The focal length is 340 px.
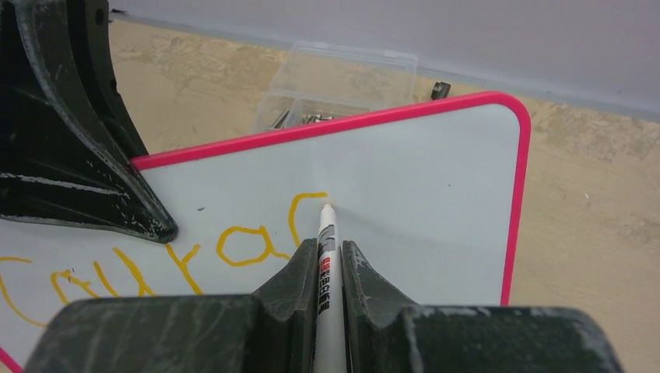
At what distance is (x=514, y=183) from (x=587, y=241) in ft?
0.901

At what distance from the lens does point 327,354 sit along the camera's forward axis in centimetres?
8.8

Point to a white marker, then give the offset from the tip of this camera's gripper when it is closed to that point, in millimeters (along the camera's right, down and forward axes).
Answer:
(326, 227), offset (-2, -10, 7)

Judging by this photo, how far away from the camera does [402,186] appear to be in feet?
0.622

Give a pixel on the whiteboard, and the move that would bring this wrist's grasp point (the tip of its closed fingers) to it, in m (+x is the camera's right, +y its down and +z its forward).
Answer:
(436, 179), offset (0.058, -0.033, 0.042)

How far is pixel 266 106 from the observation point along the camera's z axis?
0.500 meters

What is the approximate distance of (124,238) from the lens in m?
0.187

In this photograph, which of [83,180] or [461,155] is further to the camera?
[461,155]

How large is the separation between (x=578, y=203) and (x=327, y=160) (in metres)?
0.382

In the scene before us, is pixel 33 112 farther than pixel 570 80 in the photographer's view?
No

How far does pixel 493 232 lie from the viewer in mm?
209

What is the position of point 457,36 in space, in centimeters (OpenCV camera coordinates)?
(17.2, -22.0, 47.8)

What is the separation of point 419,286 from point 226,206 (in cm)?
13.2

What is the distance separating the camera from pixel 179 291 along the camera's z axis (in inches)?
8.13

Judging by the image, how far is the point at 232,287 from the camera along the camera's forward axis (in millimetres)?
201

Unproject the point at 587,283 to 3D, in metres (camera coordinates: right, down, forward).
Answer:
(0.276, 0.101, 0.367)

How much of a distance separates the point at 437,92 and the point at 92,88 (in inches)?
16.52

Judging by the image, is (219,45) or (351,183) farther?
(219,45)

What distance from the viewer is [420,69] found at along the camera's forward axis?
53.0 centimetres
